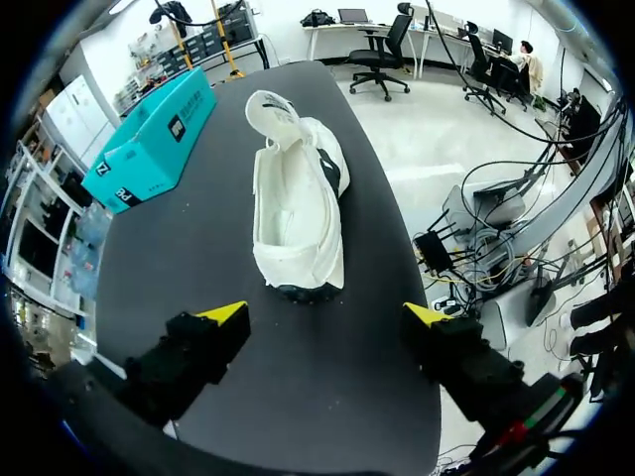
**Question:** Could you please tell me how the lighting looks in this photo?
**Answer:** Bright indoor lighting

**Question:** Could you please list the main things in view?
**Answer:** There is a white shoe, a teal box, a black table, gripper fingers with yellow tips, office chairs, desks, a laptop and cables.

**Question:** The sneaker located at 299,208 to the point at 314,403, how far (inches)? Tell me briefly.
**Answer:** The distance is about 9.0 inches.

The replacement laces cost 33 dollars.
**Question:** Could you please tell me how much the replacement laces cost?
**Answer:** The replacement laces cost 33 dollars.

**Question:** Find the depth of the point at 342,382. [inches] Tell me briefly.
**Answer:** That's 7.5 inches.

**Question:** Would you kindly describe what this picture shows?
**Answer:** A wide-angle view from a gripper shows a white shoe and a teal box on a black table, with office chairs, desks and cables in the room beyond.

